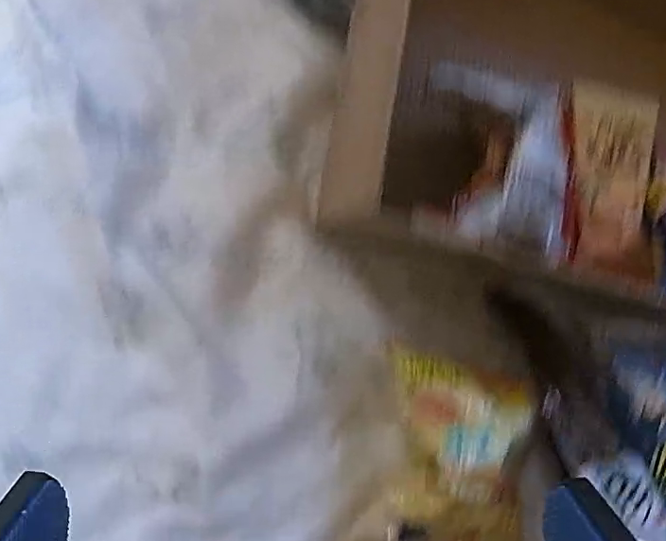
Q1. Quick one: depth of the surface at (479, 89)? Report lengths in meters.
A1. 0.215m

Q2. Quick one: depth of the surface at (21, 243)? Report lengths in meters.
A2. 0.223m

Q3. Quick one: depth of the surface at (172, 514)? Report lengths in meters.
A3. 0.197m

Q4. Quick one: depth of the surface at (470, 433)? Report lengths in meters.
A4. 0.189m

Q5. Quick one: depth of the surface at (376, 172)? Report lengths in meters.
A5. 0.171m

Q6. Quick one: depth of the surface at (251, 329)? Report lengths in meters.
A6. 0.232m

